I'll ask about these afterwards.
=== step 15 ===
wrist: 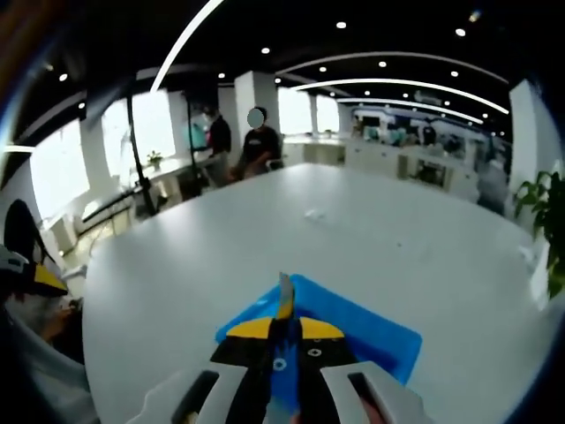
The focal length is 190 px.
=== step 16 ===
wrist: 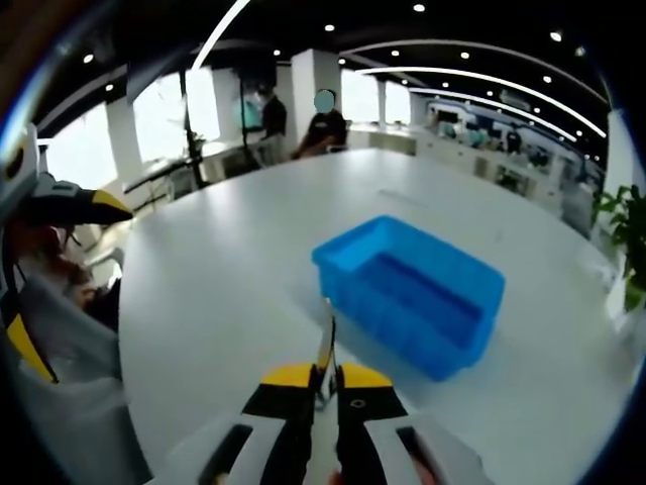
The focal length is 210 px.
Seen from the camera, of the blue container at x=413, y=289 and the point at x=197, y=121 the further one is the point at x=197, y=121.
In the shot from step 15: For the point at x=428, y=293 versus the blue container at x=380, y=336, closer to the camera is the blue container at x=380, y=336.
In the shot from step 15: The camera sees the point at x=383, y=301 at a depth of 22.1 centimeters.
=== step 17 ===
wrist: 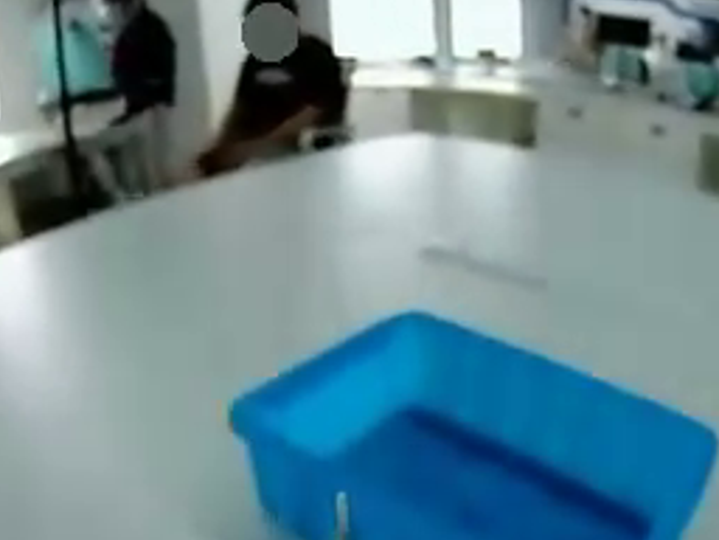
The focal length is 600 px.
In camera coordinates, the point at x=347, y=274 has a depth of 49.5 centimeters.
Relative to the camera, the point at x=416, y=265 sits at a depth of 51.0 centimeters.
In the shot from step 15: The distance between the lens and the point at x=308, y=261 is 31.4 centimeters.
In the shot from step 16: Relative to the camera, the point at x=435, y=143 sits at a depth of 196.1 centimeters.
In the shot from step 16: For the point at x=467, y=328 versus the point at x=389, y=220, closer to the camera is the point at x=467, y=328.
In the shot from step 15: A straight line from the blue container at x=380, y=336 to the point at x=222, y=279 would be 24.6 centimeters long.
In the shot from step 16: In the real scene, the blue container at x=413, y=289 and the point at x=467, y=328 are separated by 7.9 centimeters, point to point.
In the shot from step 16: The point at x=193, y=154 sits 68.1 centimeters from the camera.
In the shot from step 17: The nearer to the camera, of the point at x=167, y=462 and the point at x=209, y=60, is the point at x=167, y=462.
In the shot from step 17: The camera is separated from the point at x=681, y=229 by 64.8 centimeters.
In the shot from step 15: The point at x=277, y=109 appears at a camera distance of 327.6 centimeters.
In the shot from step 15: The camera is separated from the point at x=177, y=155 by 332.6 centimeters.
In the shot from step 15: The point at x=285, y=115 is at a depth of 412.8 centimeters.
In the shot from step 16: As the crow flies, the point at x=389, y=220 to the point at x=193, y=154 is 85.0 centimeters.
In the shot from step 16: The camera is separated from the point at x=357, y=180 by 55.2 centimeters.
